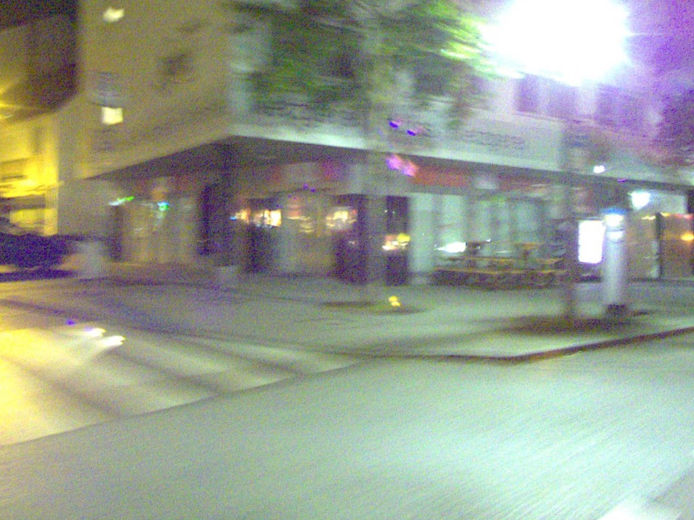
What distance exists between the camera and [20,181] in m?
26.1

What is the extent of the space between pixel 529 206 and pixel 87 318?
15.2 meters

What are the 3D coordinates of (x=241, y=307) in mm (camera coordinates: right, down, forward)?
(-1735, 753, 10072)

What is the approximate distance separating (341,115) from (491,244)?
7.44 meters

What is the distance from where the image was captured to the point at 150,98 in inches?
617

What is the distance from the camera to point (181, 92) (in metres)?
14.1

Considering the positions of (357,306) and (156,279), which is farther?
(156,279)

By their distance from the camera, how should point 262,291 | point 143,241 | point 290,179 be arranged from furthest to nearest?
point 143,241 > point 290,179 > point 262,291

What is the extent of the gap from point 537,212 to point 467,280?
436 cm

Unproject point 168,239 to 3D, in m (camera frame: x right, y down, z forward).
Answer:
(-5.94, -0.63, 20.04)

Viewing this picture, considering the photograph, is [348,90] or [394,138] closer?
[348,90]

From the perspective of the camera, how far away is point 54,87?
27388mm

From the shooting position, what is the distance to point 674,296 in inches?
587

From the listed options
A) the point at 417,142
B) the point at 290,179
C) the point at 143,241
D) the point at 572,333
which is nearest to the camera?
the point at 572,333

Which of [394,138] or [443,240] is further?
[443,240]

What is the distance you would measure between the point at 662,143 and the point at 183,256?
53.3ft

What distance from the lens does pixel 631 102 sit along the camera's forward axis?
22.5 metres

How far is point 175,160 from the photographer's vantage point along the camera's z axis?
53.9ft

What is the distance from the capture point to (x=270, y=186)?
17.1 metres

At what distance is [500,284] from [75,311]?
10093 mm

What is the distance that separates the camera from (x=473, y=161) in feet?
57.5

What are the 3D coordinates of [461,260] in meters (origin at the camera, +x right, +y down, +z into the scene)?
(2.90, -0.02, 16.98)

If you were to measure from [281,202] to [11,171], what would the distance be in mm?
16797
